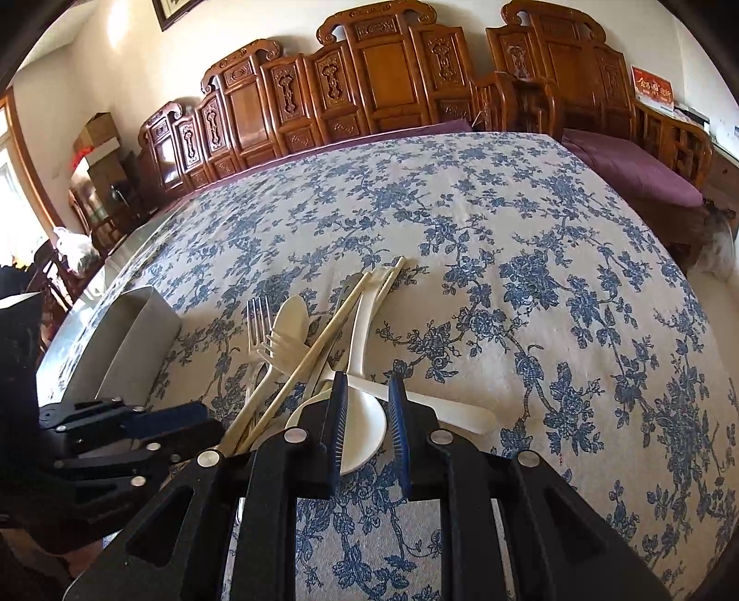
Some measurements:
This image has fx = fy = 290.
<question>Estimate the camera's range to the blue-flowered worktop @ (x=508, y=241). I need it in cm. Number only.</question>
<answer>23.3</answer>
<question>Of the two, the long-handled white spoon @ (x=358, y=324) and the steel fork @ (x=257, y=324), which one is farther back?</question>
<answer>steel fork</answer>
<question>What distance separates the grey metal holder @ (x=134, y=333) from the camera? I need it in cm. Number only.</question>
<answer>20.4</answer>
